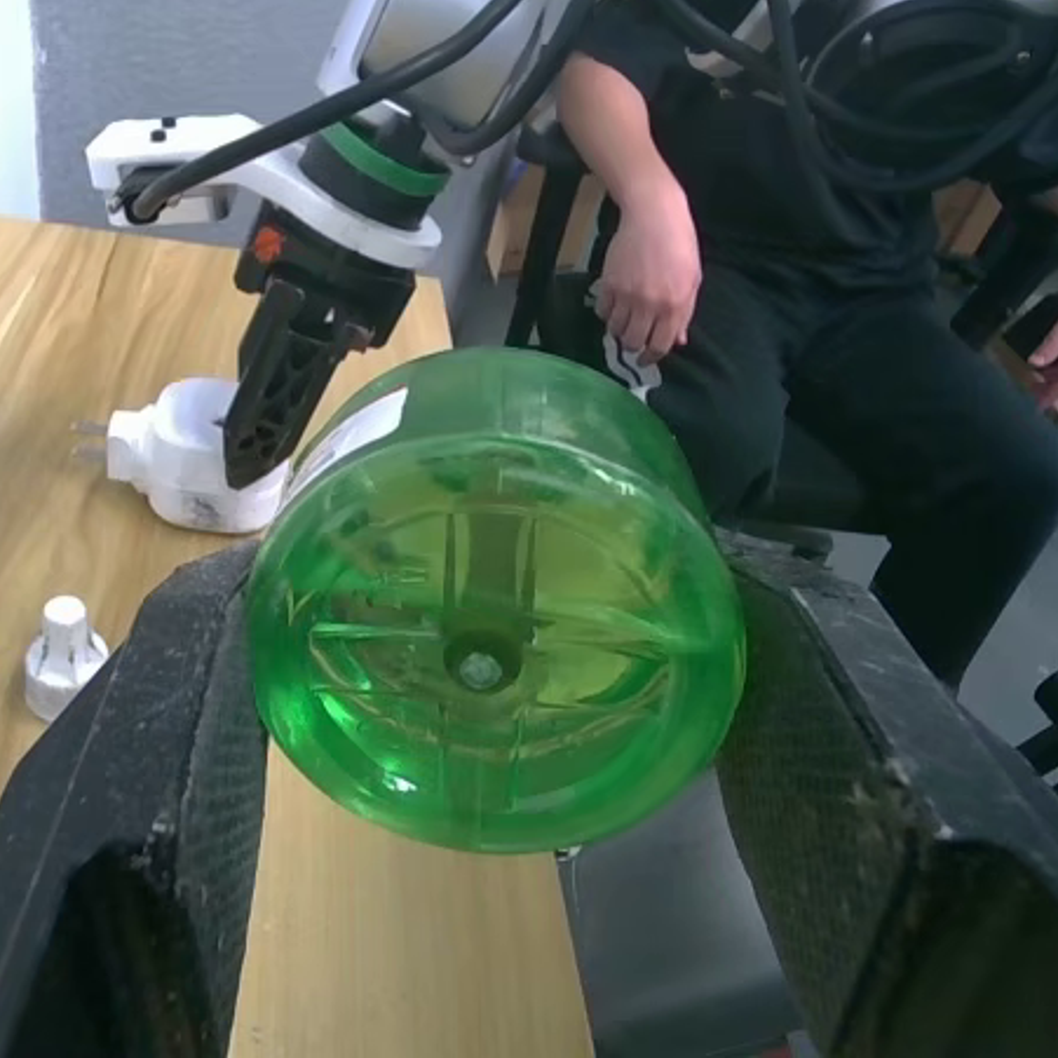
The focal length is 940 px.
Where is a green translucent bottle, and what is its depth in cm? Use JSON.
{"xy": [496, 636], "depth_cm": 8.3}
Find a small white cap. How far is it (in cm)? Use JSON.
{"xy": [69, 653], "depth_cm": 27.8}
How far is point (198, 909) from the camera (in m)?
0.062
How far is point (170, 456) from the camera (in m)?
0.356
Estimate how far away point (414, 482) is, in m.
0.080
